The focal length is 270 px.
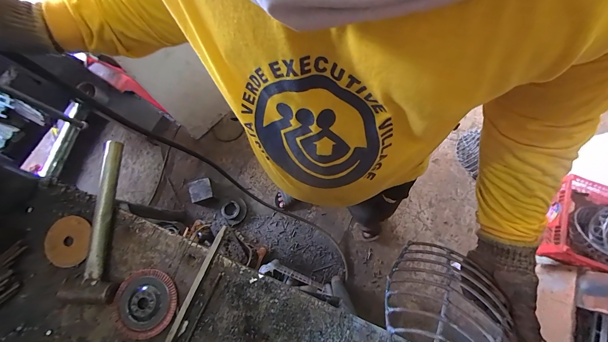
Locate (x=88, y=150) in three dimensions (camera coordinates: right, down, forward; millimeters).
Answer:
(-1059, -99, 1318)

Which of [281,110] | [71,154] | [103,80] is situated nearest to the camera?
[281,110]

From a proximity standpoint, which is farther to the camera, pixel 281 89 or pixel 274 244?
pixel 274 244

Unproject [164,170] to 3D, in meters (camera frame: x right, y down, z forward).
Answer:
(-0.694, -0.003, 1.333)

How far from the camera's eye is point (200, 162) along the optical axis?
134.5 centimetres

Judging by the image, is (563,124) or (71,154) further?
(71,154)

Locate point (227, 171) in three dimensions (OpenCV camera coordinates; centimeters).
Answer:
(-36.9, 0.2, 129.9)

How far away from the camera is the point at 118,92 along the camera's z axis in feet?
3.887

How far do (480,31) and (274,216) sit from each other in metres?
1.196

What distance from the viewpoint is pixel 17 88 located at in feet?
3.115

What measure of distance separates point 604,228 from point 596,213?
76mm

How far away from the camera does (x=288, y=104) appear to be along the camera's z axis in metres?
0.254

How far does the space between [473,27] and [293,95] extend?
0.140m

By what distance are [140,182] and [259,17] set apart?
135.7 cm

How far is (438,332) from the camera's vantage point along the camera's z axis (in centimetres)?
33.1

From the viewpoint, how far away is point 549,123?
278mm

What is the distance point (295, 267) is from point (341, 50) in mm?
1130

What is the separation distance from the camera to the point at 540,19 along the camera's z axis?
0.459 ft

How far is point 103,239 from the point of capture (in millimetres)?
400

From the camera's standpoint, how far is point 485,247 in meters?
0.410

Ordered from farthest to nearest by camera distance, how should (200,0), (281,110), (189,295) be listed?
1. (189,295)
2. (281,110)
3. (200,0)

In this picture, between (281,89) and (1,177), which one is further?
(1,177)

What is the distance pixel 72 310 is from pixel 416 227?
121.8 centimetres
